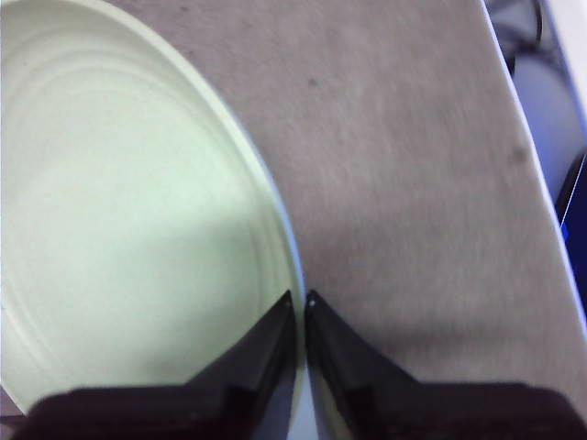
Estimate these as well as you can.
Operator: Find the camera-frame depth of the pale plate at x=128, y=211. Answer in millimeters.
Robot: 162 mm
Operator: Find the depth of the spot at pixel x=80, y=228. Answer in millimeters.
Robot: 173 mm
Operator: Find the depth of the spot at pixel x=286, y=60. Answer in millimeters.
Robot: 347 mm
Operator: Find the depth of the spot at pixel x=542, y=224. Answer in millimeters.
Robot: 238 mm
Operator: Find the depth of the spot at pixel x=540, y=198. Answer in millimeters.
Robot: 240 mm
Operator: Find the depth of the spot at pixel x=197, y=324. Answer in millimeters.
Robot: 164 mm
